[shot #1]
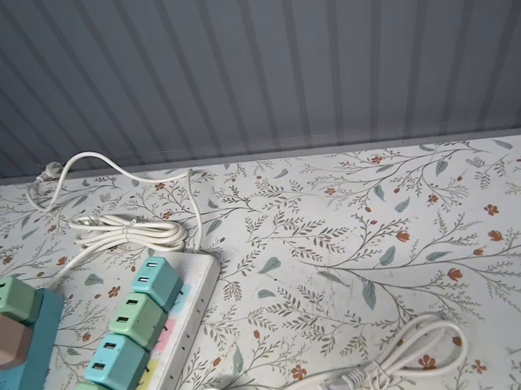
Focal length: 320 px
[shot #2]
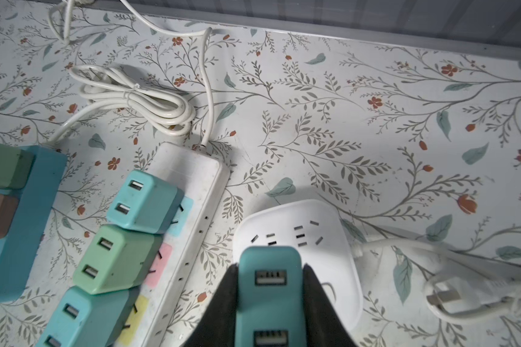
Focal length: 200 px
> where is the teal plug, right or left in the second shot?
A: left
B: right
A
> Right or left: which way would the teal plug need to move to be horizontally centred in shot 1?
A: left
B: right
B
